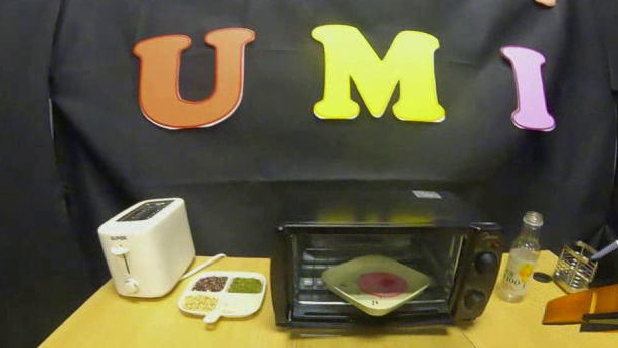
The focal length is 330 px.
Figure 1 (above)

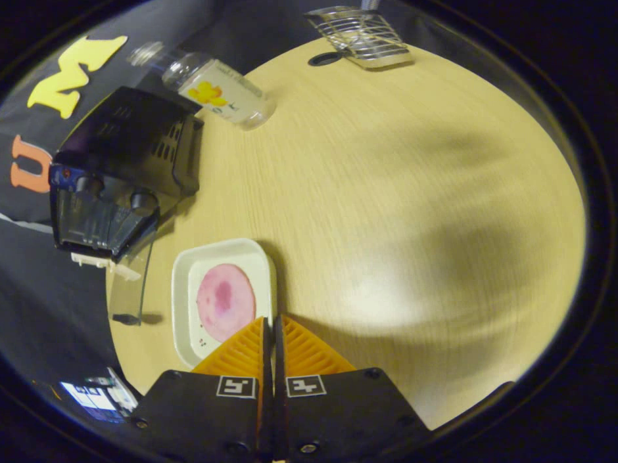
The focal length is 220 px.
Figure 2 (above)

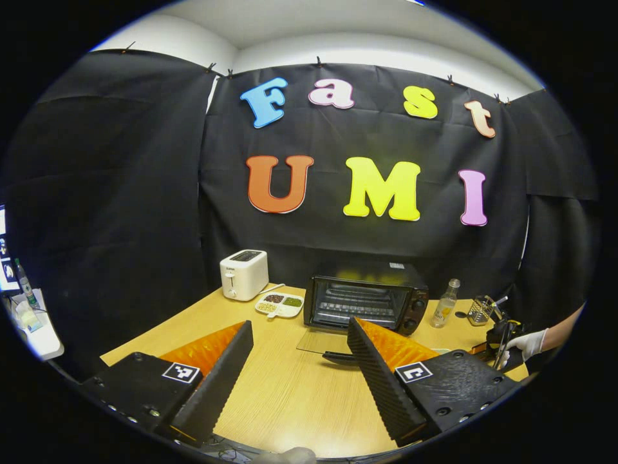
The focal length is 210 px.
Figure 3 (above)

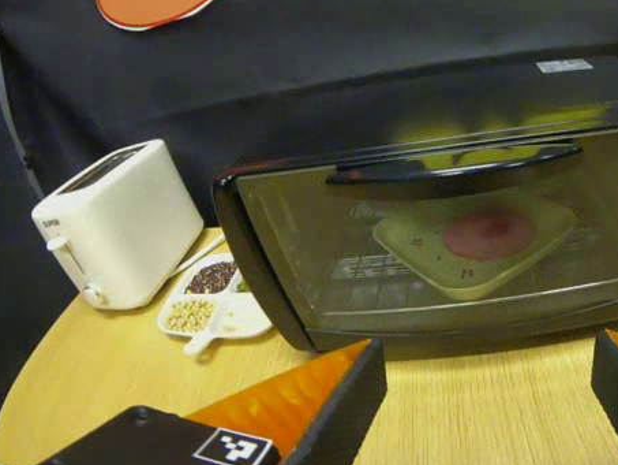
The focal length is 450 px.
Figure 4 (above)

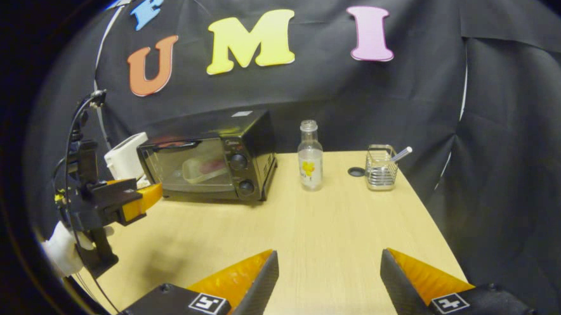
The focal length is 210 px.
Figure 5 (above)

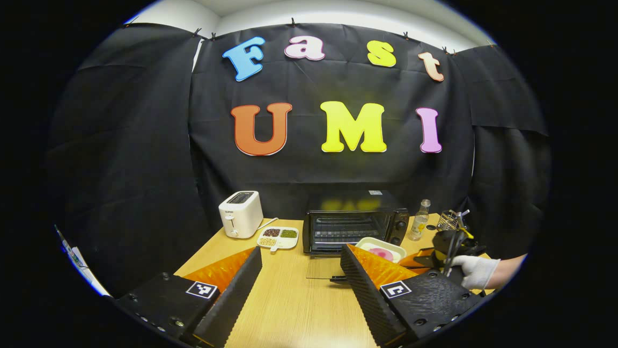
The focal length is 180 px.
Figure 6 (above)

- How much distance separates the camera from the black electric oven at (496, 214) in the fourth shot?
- 22 cm
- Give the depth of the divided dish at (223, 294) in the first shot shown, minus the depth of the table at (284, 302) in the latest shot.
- 20 cm
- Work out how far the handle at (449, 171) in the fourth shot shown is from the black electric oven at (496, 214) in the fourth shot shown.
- 5 cm
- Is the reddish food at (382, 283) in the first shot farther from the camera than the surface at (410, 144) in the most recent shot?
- no
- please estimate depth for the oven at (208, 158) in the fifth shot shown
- 46 cm
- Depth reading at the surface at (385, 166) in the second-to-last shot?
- 46 cm
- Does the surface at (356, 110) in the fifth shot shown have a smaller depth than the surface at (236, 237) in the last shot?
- no
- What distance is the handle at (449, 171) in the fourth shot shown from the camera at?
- 20 cm
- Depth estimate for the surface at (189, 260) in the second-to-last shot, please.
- 35 cm
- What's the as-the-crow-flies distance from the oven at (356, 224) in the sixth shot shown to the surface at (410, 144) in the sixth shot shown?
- 54 cm
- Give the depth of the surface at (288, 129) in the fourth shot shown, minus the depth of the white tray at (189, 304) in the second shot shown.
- 13 cm
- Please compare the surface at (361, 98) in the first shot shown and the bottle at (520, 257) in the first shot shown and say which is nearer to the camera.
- the bottle at (520, 257) in the first shot shown
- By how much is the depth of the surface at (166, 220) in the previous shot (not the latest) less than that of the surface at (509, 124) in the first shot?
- 26 cm
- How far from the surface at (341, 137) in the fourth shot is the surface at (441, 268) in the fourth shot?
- 11 cm
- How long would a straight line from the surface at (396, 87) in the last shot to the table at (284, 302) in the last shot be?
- 111 cm
